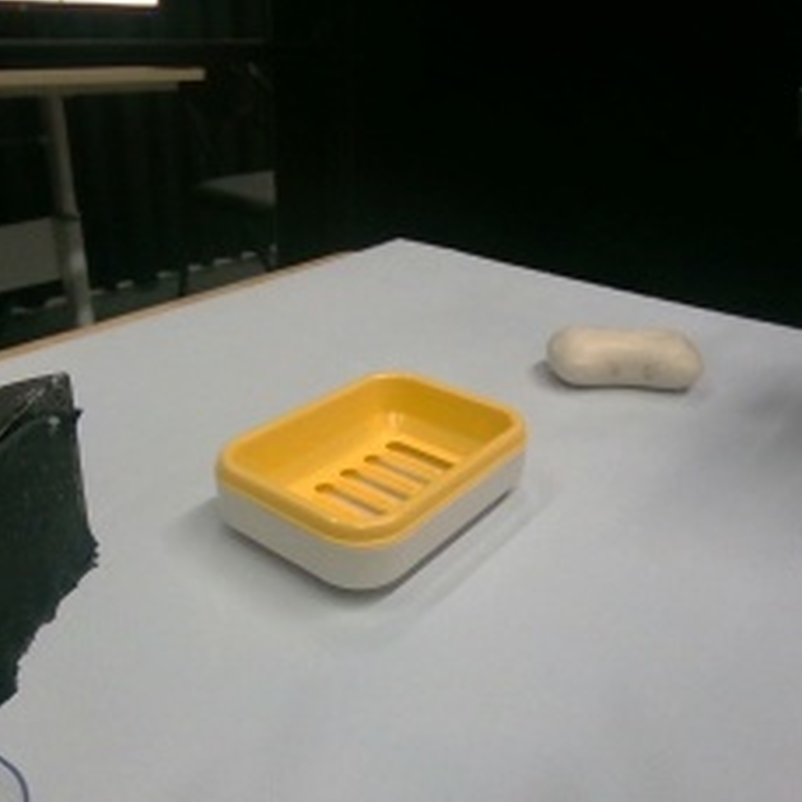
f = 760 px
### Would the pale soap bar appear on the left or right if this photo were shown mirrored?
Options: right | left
left

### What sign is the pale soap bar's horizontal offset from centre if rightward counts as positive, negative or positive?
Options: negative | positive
positive

